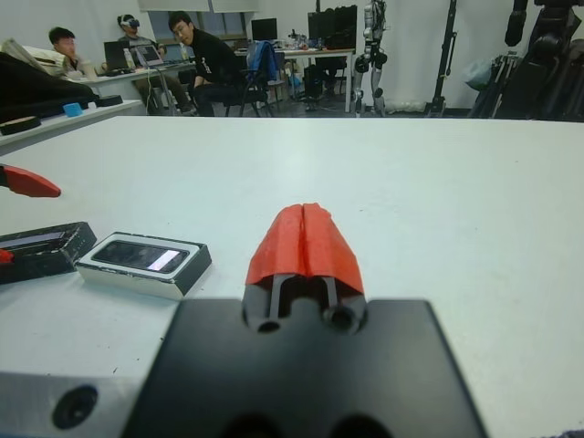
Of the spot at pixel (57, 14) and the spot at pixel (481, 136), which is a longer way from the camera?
spot at pixel (57, 14)
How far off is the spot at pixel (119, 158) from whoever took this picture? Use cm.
53.4
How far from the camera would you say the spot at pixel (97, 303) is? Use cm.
22.3
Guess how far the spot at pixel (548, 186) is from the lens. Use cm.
33.6
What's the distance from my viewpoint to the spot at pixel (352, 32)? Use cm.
338.1
